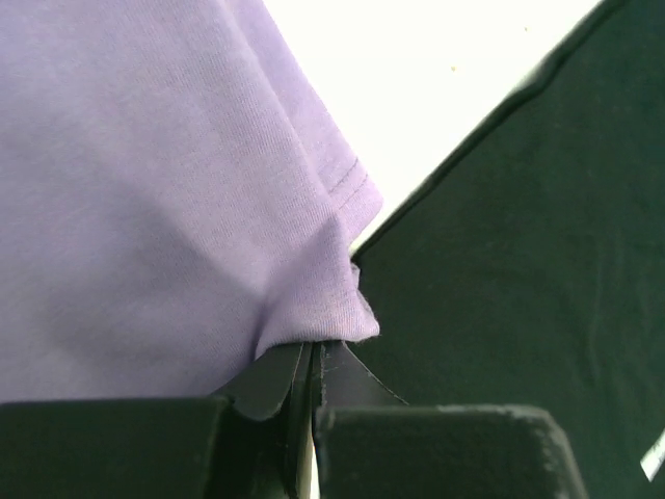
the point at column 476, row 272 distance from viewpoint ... 18.5 centimetres
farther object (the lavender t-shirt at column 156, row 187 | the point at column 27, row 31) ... the lavender t-shirt at column 156, row 187
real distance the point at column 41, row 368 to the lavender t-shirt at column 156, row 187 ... 5.9 centimetres
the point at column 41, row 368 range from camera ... 11.0 centimetres
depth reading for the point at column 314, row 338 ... 11.0 centimetres
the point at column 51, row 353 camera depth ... 11.1 centimetres
